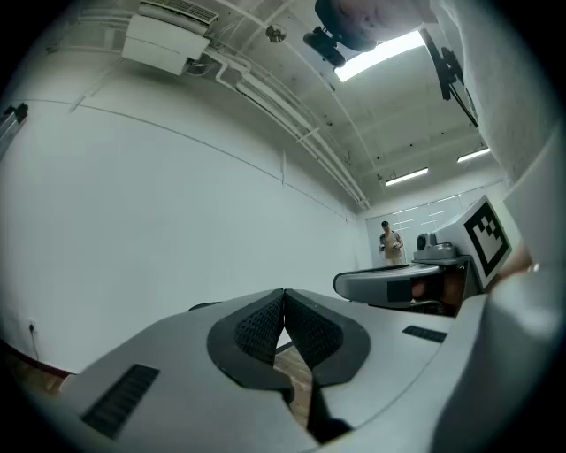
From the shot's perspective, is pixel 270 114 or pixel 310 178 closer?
pixel 270 114

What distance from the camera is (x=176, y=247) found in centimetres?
73.4

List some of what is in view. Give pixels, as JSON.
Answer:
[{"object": "person", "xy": [389, 242]}]

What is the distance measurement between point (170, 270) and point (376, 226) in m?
4.56

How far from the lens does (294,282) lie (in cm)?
141.3

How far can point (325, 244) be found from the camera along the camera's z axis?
210.3cm

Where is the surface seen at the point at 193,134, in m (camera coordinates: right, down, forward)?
(-0.787, -0.811, 0.926)

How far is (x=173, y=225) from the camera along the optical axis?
747mm

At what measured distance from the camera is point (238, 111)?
137.2cm

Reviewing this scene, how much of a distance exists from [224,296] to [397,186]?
4808mm

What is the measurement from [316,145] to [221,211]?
1643 mm

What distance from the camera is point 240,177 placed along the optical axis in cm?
122.3

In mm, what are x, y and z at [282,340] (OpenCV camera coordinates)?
(10, 1142, 1090)

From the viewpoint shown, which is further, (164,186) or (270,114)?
(270,114)

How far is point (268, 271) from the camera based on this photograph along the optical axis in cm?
121.7

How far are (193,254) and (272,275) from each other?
0.73m

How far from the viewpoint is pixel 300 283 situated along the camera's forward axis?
1.48 m

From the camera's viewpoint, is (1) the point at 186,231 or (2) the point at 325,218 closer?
(1) the point at 186,231
